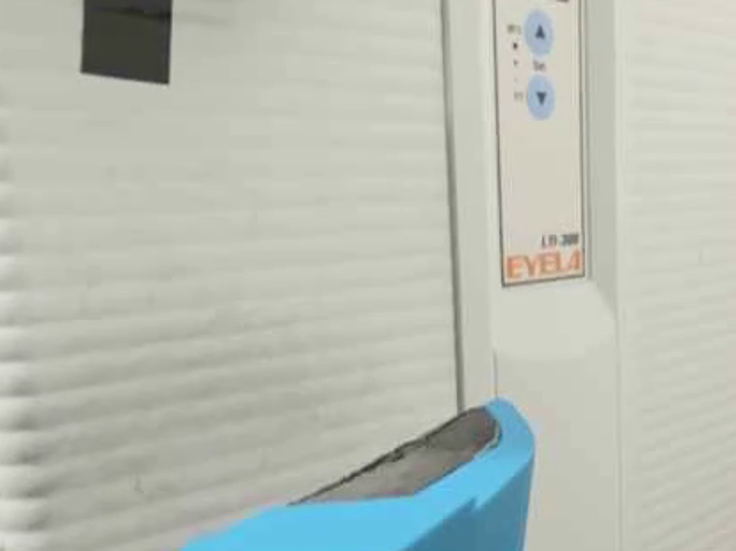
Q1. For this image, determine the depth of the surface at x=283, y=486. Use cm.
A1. The depth is 19.2 centimeters.

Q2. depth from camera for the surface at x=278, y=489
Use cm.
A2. That's 19.1 centimeters.

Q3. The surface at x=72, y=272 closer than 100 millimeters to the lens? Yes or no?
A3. No.

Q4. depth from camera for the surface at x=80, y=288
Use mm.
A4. 165 millimeters from the camera.

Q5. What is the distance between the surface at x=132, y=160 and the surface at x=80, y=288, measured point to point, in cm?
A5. Best guess: 3.0 centimeters.

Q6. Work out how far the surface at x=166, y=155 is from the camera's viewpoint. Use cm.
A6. About 17.5 centimeters from the camera.

